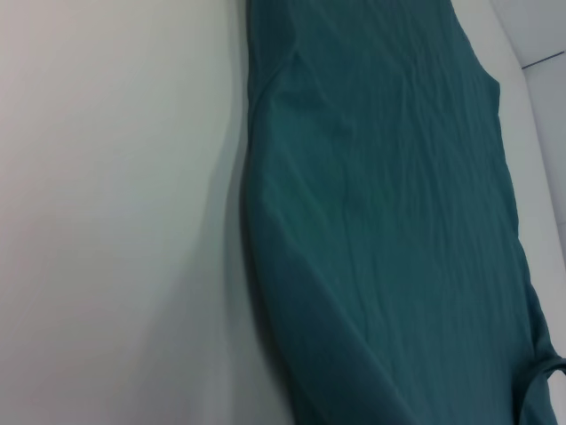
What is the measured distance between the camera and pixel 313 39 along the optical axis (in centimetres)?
32.4

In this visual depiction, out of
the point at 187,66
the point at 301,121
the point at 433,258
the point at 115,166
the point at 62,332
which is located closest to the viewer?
the point at 62,332

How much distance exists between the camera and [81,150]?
0.169 metres

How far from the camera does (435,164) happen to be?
46.9 centimetres

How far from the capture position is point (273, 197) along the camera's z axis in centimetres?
23.9

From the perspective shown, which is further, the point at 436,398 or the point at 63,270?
the point at 436,398

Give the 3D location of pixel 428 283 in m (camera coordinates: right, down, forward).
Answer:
(0.101, 0.049, 0.379)

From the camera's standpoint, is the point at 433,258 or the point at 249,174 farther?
the point at 433,258

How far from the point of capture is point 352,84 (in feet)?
1.184

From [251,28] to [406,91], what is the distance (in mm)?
219

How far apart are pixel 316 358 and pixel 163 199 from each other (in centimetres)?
9.1

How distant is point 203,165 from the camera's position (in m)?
0.216

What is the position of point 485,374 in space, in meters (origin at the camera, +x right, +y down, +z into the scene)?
(0.158, 0.127, 0.428)

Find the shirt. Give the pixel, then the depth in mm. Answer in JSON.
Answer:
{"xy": [399, 221], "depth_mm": 366}

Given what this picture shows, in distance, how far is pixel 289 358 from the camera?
0.224 m

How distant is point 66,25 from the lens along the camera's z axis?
0.586 feet

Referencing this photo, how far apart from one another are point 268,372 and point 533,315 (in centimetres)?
46.5

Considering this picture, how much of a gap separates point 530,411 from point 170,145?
0.438 m
